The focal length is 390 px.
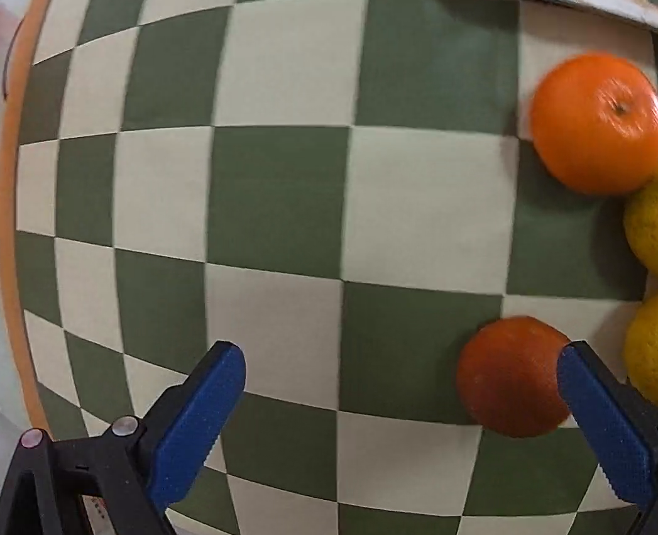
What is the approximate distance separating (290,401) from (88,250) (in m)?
0.18

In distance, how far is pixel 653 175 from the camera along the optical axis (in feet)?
0.38

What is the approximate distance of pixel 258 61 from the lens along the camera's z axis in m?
0.18

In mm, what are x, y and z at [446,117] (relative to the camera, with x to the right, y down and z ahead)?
(53, -69, 163)

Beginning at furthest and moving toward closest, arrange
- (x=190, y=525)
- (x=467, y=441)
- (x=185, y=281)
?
(x=190, y=525)
(x=185, y=281)
(x=467, y=441)

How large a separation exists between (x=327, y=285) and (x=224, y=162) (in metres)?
0.09

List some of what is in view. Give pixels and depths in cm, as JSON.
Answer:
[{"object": "orange", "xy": [513, 385], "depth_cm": 12.9}, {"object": "green-and-cream checked tablecloth", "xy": [284, 195], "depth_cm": 19.1}]

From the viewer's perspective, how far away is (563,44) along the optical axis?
14.0 cm

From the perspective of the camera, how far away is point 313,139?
0.599ft

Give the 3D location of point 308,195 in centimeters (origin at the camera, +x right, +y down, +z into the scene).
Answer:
(-1.0, -3.5, 18.8)

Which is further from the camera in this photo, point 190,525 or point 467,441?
point 190,525

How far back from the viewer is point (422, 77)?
0.534 feet

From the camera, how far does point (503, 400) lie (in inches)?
5.17

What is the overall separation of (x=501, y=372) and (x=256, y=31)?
0.677 ft

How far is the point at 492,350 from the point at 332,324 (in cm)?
8.3

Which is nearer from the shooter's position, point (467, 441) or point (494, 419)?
point (494, 419)

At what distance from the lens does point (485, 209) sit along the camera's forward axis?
166 millimetres

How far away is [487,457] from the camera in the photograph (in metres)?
0.19
